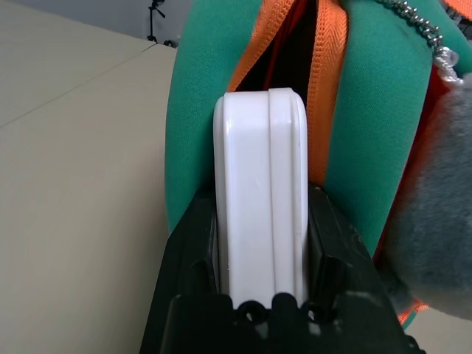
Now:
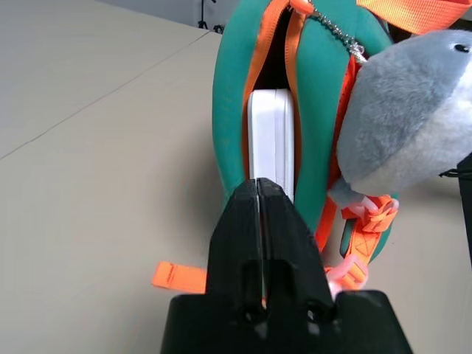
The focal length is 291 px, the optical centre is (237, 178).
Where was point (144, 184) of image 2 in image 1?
[77, 237]
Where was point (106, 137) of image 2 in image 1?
[23, 170]
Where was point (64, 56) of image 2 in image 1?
out of view
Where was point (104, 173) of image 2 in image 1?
[15, 225]
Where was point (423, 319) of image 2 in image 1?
out of view
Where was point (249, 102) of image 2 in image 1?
moved
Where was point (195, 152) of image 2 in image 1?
[150, 187]
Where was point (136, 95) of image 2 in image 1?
[69, 113]
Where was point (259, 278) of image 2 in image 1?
on the gripper
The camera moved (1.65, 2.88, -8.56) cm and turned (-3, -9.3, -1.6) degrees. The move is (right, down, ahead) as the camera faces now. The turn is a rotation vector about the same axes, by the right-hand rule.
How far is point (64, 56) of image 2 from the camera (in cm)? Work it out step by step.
Match in image 1: out of view, so can't triangulate
Depth ≈ 57.5 cm
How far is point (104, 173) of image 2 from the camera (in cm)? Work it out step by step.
Match in image 1: (15, 225)
Lens distortion: small
Corrected for the turn = (15, 225) rotated by (3, 9.3, 1.6) degrees = (82, 201)
Parallax in y = 201 - 173 = 28 px
Pixels from centre = 201 - 178 = 23 px
Depth = (focal length * move down - pixels from centre * move ahead) / parallax = (291 * 2.88 - 23 * (-8.56)) / 28 = (838.08 - (-196.88)) / 28 = 1034.96 / 28 = 37.0 cm
